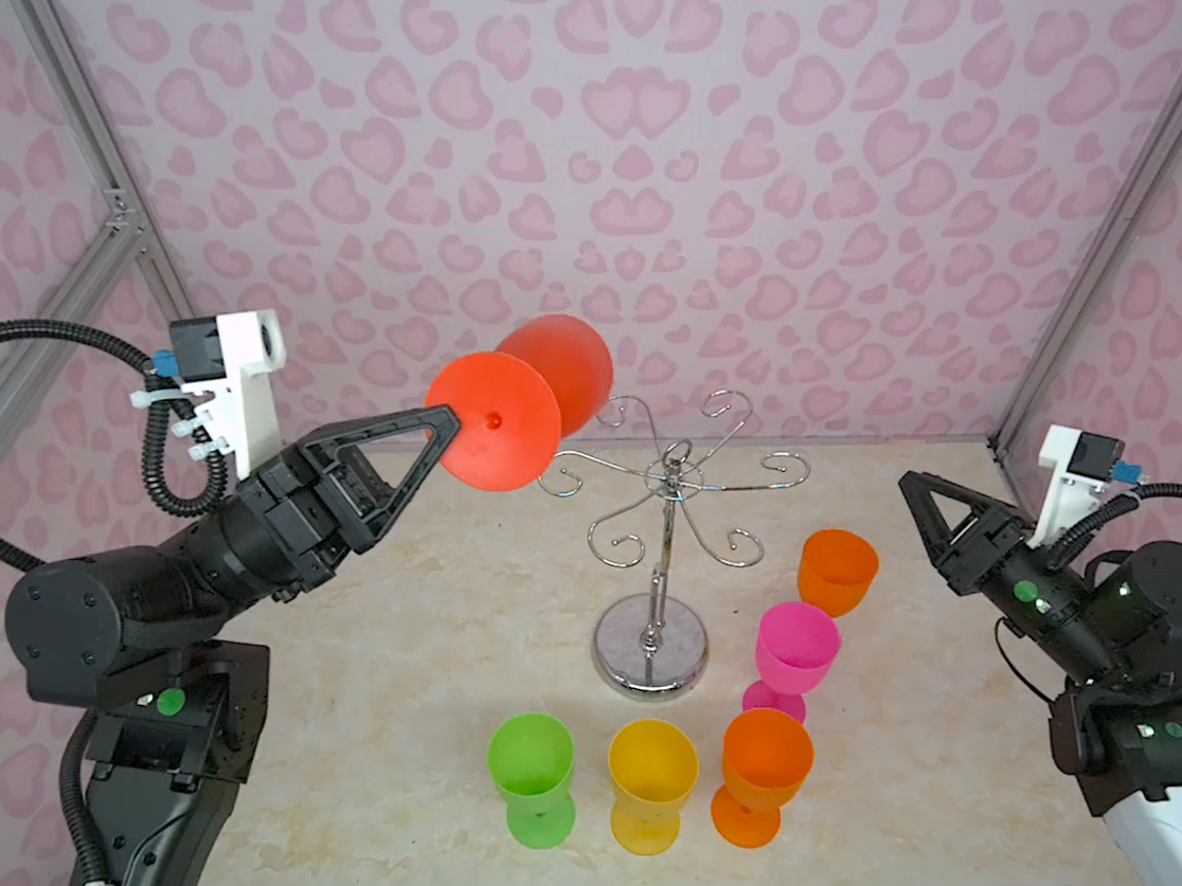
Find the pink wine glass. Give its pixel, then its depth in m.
(797, 646), 0.876 m
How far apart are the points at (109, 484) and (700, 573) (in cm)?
74.1
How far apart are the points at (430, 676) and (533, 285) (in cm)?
52.5
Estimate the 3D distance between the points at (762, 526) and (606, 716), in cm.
36.5
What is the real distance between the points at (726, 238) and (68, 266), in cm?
75.6
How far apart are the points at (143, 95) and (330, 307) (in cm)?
30.5
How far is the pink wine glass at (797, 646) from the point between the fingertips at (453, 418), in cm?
57.8
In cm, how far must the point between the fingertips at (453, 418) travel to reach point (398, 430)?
3.0
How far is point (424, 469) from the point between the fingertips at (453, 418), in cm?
3.2
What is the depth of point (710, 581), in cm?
107.0
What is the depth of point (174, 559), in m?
0.403
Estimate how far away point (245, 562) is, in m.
0.417
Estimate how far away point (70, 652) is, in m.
0.355
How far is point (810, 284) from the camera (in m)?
1.062
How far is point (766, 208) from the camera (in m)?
0.982
